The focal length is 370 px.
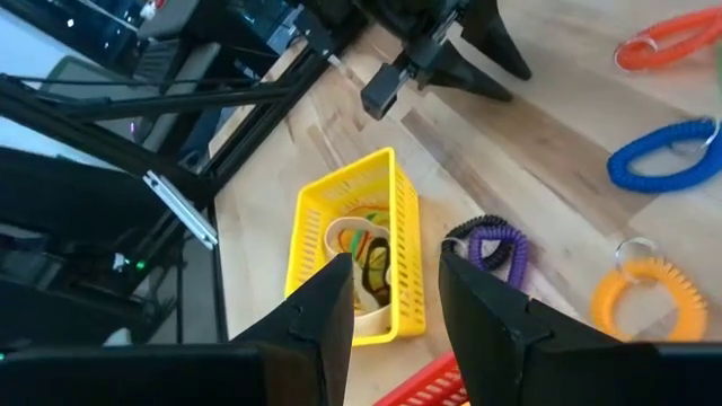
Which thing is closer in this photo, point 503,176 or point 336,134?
point 503,176

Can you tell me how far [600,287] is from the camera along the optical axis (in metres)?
0.217

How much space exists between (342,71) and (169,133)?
0.452 metres

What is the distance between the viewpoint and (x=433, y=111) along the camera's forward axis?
372 mm

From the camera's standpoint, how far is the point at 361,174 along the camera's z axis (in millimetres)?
326

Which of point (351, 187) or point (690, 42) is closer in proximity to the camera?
point (690, 42)

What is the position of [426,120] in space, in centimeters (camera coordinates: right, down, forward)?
(6.0, -8.5, 37.2)

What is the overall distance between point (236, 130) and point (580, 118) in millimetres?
527

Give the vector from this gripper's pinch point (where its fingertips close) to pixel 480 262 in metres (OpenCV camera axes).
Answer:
(0.067, 0.022, 0.145)

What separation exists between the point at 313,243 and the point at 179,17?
2.331ft

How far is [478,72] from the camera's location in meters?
0.305

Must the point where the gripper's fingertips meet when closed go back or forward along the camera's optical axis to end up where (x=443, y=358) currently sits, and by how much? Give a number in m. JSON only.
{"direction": "forward", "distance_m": 0.092}

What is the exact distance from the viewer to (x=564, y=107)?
11.06 inches

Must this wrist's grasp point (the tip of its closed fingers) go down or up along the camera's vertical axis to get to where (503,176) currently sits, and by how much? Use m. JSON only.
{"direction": "up", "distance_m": 0.040}

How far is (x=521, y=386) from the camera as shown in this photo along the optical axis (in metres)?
0.062

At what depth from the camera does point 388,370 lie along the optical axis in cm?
28.3

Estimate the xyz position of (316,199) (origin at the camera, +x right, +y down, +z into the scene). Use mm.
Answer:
(-50, -4, 356)

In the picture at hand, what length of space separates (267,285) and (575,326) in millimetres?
400

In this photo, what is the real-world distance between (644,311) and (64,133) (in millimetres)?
642

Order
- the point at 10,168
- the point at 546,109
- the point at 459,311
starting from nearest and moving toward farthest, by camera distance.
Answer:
the point at 459,311 → the point at 546,109 → the point at 10,168

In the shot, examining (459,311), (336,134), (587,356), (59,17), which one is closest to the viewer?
(587,356)

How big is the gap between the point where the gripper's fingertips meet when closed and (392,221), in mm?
160

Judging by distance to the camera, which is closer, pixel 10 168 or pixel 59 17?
pixel 10 168

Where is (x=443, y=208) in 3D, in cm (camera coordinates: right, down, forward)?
(6.5, 0.4, 31.5)

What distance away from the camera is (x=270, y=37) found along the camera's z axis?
86.5 centimetres

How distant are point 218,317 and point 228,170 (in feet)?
0.798

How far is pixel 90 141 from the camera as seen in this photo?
500mm
